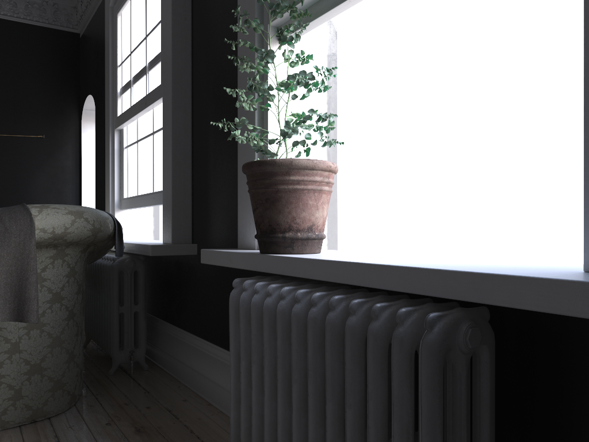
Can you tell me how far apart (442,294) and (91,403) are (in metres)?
2.48

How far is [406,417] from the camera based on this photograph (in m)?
1.18

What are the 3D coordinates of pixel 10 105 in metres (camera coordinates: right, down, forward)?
(-3.42, -1.51, 6.13)

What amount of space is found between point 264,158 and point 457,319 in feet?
4.37

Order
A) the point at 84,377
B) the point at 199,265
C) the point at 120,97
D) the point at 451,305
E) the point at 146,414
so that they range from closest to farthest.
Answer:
the point at 451,305
the point at 146,414
the point at 199,265
the point at 84,377
the point at 120,97

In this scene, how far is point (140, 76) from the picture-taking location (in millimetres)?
3985

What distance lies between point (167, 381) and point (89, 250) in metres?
1.02

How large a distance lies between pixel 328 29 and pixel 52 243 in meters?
1.74

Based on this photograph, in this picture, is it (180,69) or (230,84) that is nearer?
(230,84)

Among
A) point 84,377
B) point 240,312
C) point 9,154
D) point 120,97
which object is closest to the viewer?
point 240,312

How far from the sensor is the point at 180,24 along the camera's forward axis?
324 centimetres

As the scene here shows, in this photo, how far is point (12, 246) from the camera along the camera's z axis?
237cm

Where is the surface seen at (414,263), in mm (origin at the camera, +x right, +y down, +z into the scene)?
(324, 87, 1378)

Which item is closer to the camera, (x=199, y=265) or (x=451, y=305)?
(x=451, y=305)

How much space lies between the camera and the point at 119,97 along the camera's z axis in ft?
14.8

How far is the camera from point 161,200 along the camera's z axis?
3.64m

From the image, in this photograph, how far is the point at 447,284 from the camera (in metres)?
1.17

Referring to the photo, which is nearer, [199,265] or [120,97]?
[199,265]

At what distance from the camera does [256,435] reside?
69.4 inches

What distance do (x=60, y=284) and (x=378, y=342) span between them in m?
2.10

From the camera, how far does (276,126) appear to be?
2.26 metres

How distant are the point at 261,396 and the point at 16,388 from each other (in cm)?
154

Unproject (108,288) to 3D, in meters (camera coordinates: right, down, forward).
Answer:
(-1.30, 0.40, 3.58)
